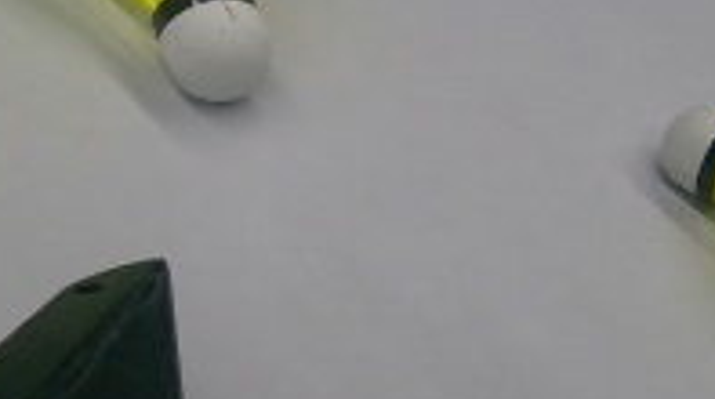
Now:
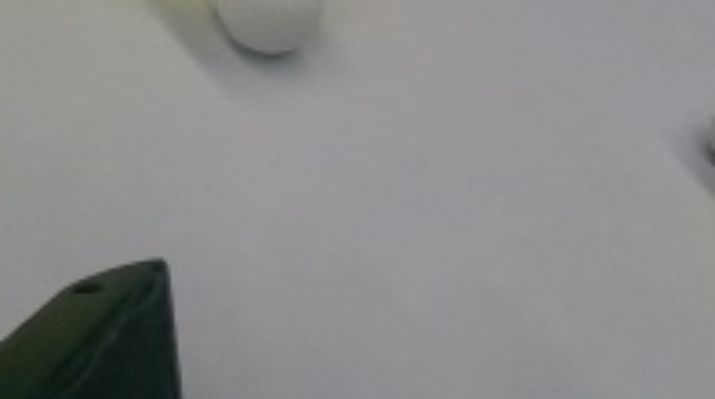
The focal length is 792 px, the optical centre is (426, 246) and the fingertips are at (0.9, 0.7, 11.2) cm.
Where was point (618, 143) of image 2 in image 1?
[571, 168]
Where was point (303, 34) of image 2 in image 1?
[252, 81]
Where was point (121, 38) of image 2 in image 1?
[73, 94]
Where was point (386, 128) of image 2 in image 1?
[338, 167]
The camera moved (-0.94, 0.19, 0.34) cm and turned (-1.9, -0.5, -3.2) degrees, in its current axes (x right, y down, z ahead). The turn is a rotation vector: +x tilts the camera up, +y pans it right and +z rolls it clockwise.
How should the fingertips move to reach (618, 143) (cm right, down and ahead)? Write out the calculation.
Same point in image 1: (571, 168)
Lens distortion: small
With the camera's turn undone = (571, 168) rotated by (1.9, 0.5, 3.2) degrees = (584, 150)
Parallax in x = 584 - 618 = -34 px
Pixels from centre = 584 - 426 = 158 px
Depth = (focal length × move right - pixels from centre × move ahead) / parallax = (792 × (-0.94) - 158 × 0.34) / (-34) = (-744.48 - 53.72) / (-34) = -798.2 / (-34) = 23.5 cm
Right of the camera = (x - centre x) × depth / focal length = (618 - 426) × 23.5 / 792 = 5.7 cm
Down from the camera = (y - centre y) × depth / focal length = (143 - 246) × 23.5 / 792 = -3.1 cm
From the fingertips = (right, down, depth) - fingertips = (5.7, -3.1, 23.5) - (0.9, 0.7, 11.2) = (4.8, -3.8, 12.3) cm
Is that point where the fingertips would close? no
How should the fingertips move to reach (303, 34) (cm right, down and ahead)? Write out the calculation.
Same point in image 1: (252, 81)
Lens distortion: small
With the camera's turn undone = (252, 81) rotated by (1.9, 0.5, 3.2) degrees = (268, 44)
Parallax in x = 268 - 303 = -35 px
Pixels from centre = 268 - 426 = -158 px
Depth = (focal length × move right - pixels from centre × move ahead) / parallax = (792 × (-0.94) - (-158) × 0.34) / (-35) = (-744.48 - (-53.72)) / (-35) = -690.76 / (-35) = 19.7 cm
Right of the camera = (x - centre x) × depth / focal length = (303 - 426) × 19.7 / 792 = -3.1 cm
Down from the camera = (y - centre y) × depth / focal length = (34 - 246) × 19.7 / 792 = -5.3 cm
From the fingertips = (right, down, depth) - fingertips = (-3.1, -5.3, 19.7) - (0.9, 0.7, 11.2) = (-4.0, -6.0, 8.5) cm
Is that point where the fingertips would close? no
